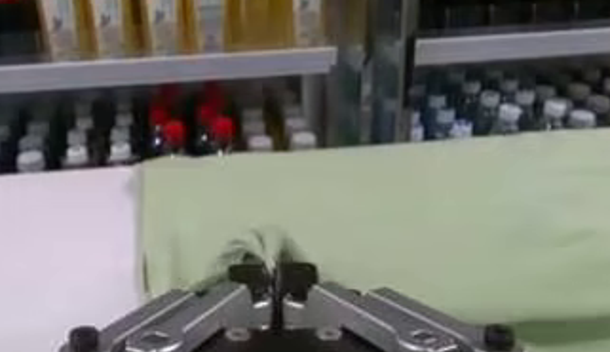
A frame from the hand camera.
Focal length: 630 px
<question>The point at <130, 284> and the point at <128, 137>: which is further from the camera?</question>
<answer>the point at <128, 137></answer>
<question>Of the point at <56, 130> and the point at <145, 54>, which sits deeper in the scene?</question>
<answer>the point at <56, 130></answer>
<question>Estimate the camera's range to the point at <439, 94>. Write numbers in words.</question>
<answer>one thousand two hundred two millimetres</answer>
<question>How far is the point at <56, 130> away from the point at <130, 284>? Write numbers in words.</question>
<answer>eight hundred fifty-three millimetres</answer>
